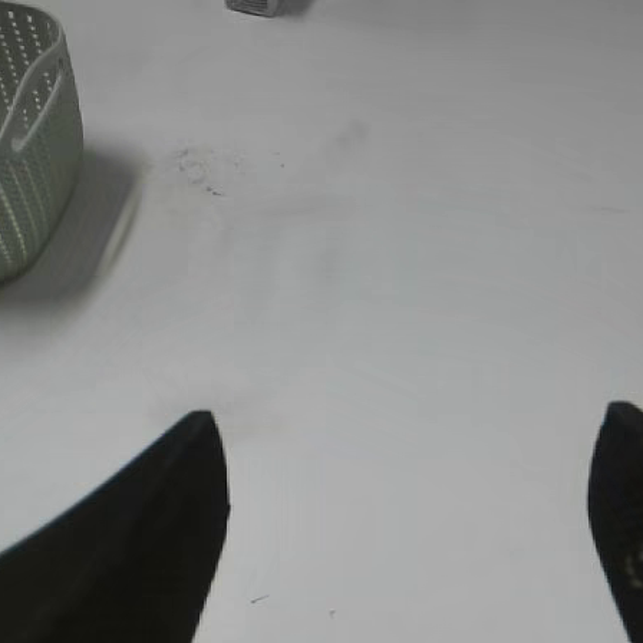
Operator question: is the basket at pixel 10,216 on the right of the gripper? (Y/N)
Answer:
N
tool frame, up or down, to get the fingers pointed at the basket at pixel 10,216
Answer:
down
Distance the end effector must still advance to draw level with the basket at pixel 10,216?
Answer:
241 millimeters
